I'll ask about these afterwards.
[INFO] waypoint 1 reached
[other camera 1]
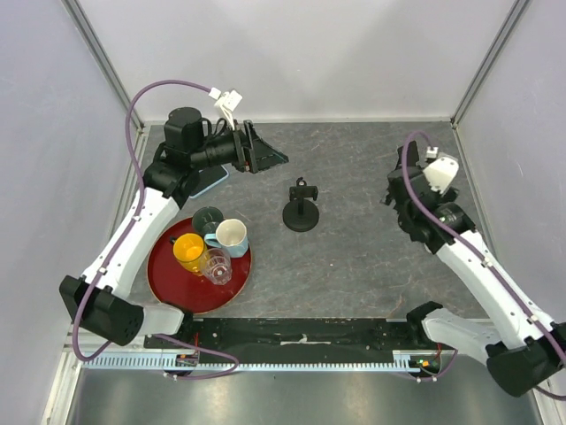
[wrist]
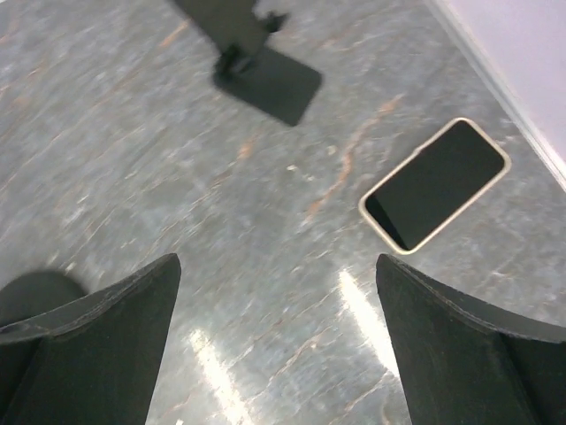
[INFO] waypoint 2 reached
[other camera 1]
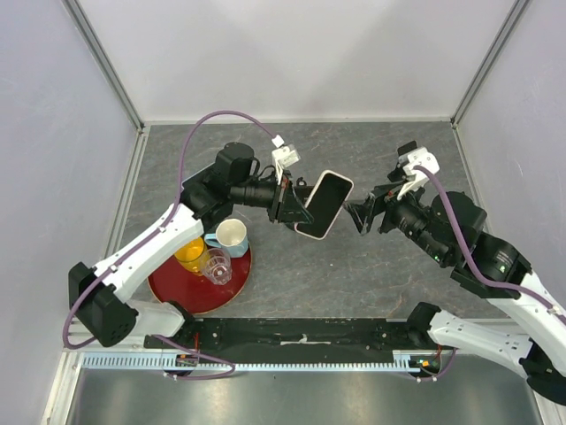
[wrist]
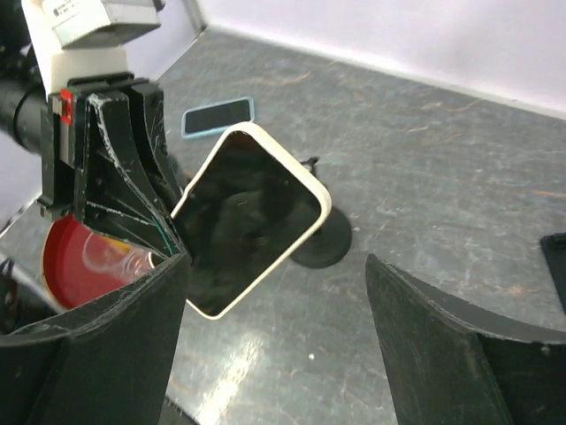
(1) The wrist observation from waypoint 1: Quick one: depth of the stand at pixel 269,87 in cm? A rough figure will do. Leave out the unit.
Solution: 38
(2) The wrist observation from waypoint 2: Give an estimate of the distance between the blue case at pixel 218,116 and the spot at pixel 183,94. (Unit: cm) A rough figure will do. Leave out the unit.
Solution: 14
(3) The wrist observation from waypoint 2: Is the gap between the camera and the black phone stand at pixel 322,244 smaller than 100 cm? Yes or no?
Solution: yes
